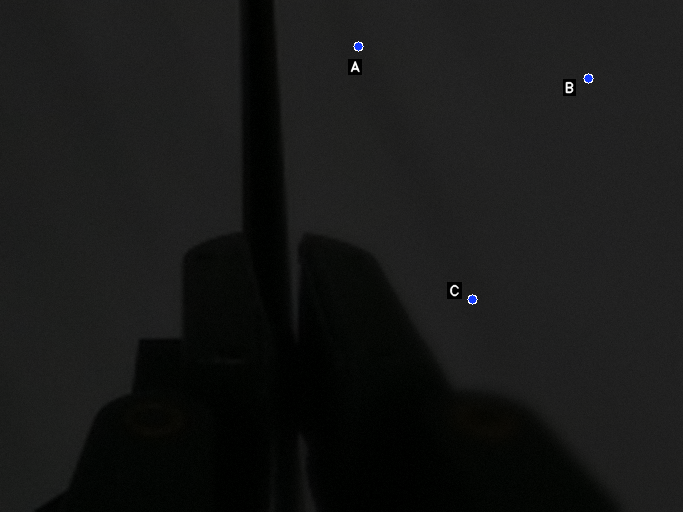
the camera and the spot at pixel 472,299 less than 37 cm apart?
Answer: yes
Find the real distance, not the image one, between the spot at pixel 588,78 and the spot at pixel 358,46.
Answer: About 7.2 cm apart.
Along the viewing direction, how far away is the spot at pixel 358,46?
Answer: 23.8 cm or so.
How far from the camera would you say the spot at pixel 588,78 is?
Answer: Its depth is about 25.1 cm.
